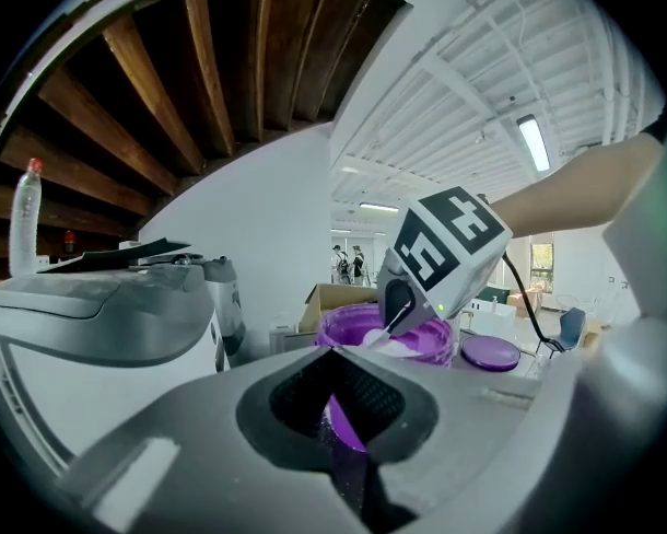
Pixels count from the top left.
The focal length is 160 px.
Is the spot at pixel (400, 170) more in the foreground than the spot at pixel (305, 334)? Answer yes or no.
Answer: No
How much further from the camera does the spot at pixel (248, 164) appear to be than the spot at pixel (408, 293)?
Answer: Approximately 37.1 in.
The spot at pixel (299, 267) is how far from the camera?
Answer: Approximately 56.4 in.
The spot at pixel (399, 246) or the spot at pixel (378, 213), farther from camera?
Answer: The spot at pixel (378, 213) is further away.
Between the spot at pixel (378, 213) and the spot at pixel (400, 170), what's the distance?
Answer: Around 66.8 in.
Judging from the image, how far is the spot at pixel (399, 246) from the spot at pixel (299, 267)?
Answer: Around 52.9 in, point to point.
